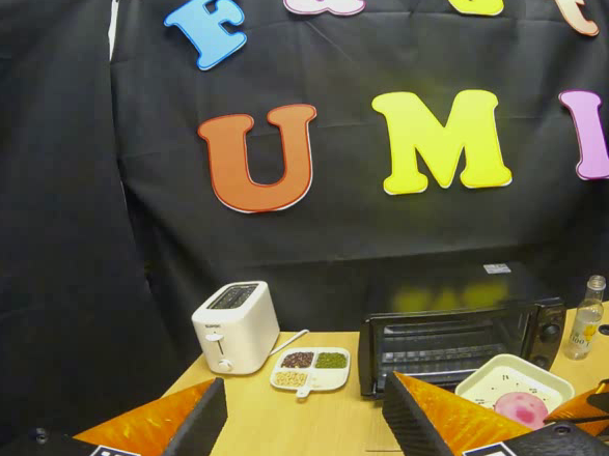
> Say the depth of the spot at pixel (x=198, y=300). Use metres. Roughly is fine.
roughly 0.92 m
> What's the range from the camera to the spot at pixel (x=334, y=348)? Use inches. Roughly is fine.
roughly 26 in
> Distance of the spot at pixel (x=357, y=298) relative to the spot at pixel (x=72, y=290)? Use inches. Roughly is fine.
roughly 28 in
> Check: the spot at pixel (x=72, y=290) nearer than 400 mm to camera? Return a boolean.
false
